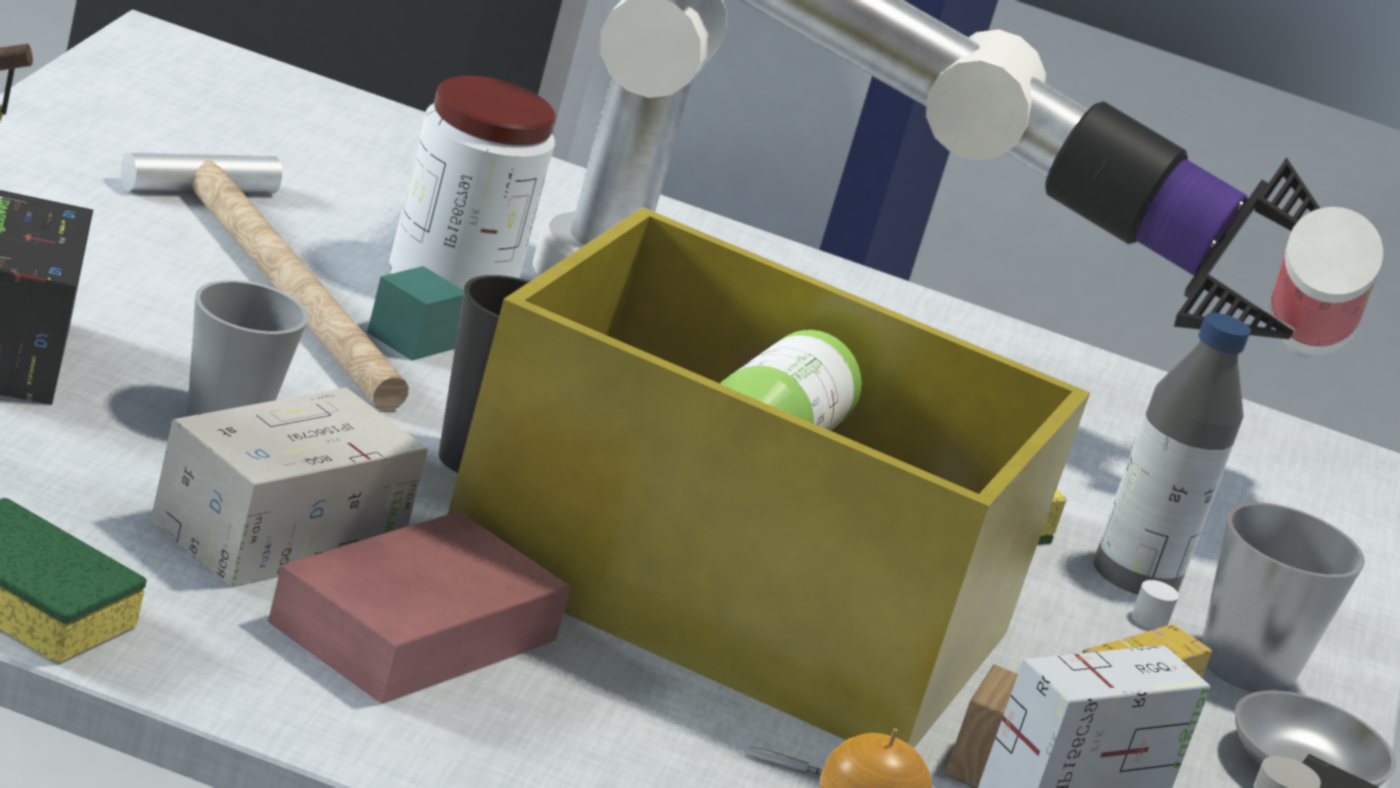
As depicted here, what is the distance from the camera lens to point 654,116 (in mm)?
2311

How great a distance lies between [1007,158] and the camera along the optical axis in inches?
223.47

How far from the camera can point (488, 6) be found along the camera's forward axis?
3134 mm

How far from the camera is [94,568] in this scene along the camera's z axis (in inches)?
71.18

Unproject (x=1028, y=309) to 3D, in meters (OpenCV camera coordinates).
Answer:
(0.495, -0.127, 5.107)

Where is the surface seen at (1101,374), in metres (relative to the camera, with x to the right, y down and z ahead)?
(0.294, -0.014, 2.484)

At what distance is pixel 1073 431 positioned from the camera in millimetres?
2010

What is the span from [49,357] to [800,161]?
136.37 inches

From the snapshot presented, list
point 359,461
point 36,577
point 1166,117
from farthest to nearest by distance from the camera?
point 1166,117, point 359,461, point 36,577

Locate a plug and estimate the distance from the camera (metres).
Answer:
(783,760), 1.868 metres

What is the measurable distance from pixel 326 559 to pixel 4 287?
28.0 centimetres

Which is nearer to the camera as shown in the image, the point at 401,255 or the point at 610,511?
the point at 610,511

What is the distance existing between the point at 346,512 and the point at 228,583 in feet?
0.270

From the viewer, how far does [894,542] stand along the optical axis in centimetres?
186.5

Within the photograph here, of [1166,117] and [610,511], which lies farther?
[1166,117]

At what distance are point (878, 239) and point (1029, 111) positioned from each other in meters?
1.982

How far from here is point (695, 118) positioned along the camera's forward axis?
545.9 cm

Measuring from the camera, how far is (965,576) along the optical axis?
1.857 meters
